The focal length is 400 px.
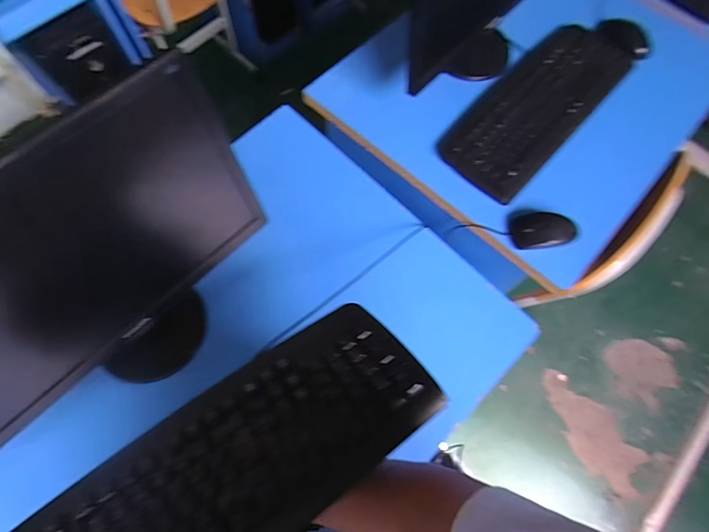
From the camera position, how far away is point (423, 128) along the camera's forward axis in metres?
0.725

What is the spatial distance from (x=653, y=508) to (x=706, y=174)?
1669mm

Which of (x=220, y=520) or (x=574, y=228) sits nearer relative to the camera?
(x=220, y=520)

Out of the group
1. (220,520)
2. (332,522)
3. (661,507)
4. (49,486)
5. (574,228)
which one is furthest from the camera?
(661,507)

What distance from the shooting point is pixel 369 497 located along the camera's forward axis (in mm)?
394

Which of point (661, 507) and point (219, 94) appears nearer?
point (661, 507)

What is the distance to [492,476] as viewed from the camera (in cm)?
129.3

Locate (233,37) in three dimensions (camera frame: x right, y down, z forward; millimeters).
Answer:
(-528, -999, 1760)

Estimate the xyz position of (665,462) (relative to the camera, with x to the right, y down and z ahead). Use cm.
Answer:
(103.1, 65.2, 133.6)

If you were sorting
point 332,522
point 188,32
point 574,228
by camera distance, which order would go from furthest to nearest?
point 188,32 → point 574,228 → point 332,522

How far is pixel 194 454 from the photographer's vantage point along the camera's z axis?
1.176 feet

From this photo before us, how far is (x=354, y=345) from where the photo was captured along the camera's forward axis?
39.9 cm

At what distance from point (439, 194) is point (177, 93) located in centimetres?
159.2

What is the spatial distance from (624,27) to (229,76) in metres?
1.572

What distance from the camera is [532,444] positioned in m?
1.314

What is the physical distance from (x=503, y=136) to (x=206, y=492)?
28.55 inches

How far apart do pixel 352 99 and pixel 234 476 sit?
675mm

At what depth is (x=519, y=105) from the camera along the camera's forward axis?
2.546ft

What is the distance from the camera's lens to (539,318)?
1.482 metres

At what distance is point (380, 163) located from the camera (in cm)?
76.8

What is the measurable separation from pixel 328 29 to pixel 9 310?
1931 millimetres

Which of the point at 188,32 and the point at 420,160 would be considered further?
the point at 188,32

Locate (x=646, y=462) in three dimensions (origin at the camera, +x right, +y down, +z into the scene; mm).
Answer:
(969, 652, 1336)
